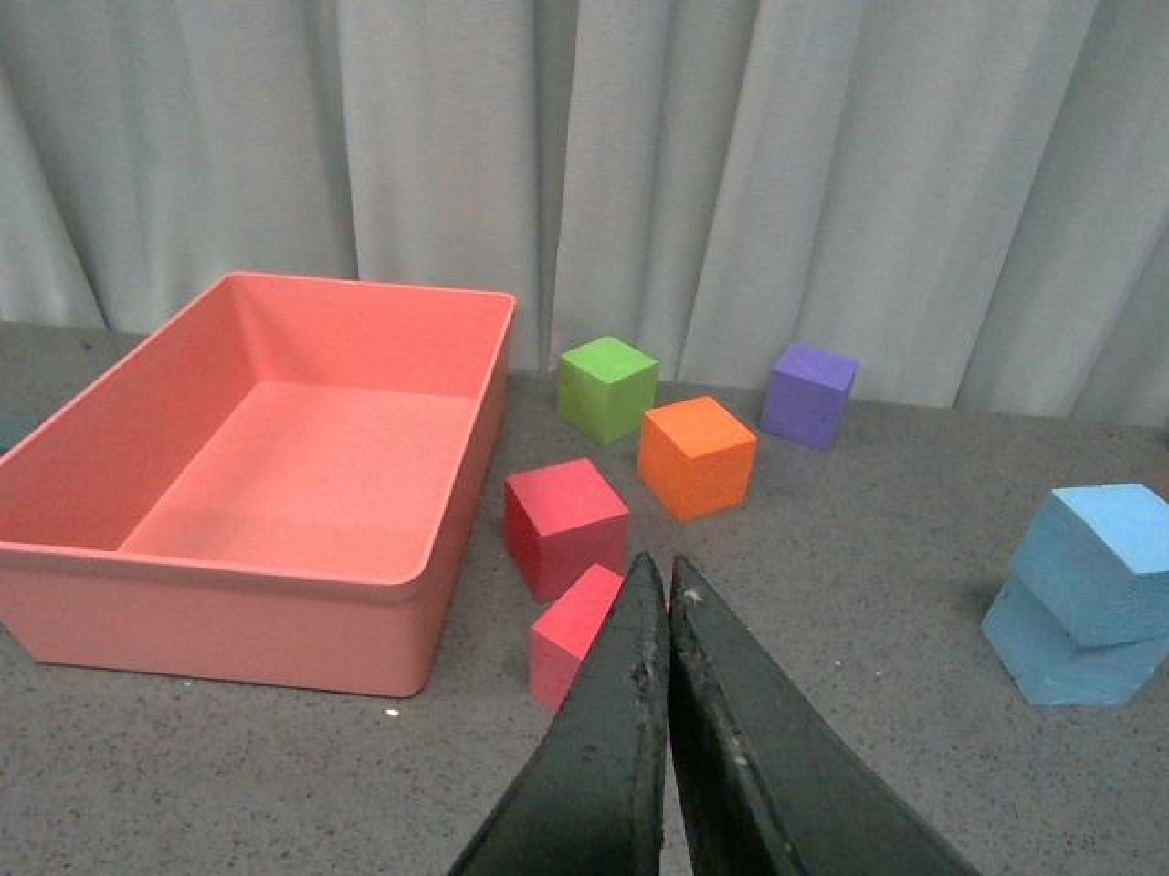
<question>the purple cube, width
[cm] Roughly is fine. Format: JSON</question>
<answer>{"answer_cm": 6}</answer>
